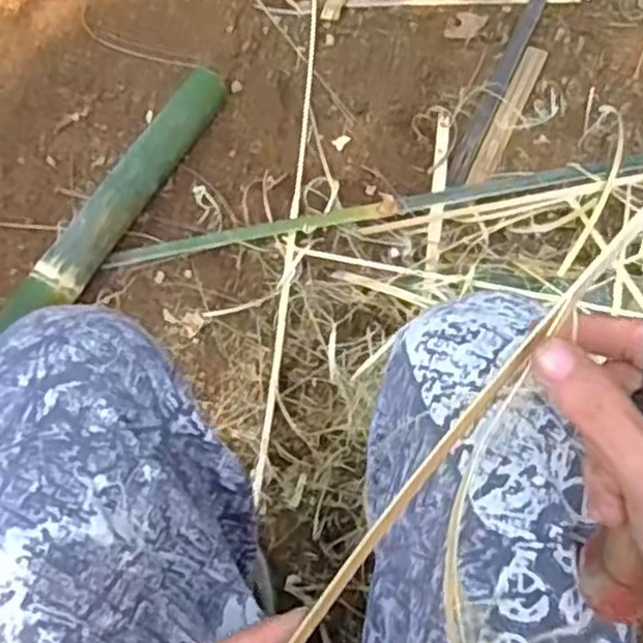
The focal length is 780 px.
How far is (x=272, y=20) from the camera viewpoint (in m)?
1.088

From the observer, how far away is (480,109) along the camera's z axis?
989 millimetres

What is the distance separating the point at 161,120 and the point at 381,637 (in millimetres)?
713

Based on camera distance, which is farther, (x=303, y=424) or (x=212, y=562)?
(x=303, y=424)

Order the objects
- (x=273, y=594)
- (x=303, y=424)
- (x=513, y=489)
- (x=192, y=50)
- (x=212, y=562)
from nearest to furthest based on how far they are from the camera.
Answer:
(x=513, y=489)
(x=212, y=562)
(x=273, y=594)
(x=303, y=424)
(x=192, y=50)

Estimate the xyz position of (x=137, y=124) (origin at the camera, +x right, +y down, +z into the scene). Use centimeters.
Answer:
(-24.6, -26.7, 107.0)

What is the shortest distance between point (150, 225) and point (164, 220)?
0.057 ft

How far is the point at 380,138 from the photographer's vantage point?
39.46 inches

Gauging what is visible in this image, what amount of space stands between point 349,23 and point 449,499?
83.8 cm

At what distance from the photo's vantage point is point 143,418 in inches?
17.18

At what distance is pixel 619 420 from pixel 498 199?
71.9cm

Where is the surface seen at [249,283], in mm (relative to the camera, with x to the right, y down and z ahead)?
(-84, -47, 942)

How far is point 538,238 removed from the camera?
92.9 centimetres

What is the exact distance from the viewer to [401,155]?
3.238 feet

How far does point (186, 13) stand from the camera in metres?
1.121

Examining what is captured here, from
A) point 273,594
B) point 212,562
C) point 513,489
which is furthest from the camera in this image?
point 273,594

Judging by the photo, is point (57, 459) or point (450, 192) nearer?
point (57, 459)

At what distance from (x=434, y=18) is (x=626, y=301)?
48.8 centimetres

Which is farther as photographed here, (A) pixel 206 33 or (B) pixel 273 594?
(A) pixel 206 33

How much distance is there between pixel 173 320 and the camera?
0.939 meters

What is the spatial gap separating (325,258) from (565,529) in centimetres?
59.8

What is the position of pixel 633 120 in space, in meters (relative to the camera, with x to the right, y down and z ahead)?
(0.408, -0.263, 0.971)

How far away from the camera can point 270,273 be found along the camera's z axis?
94.5 cm
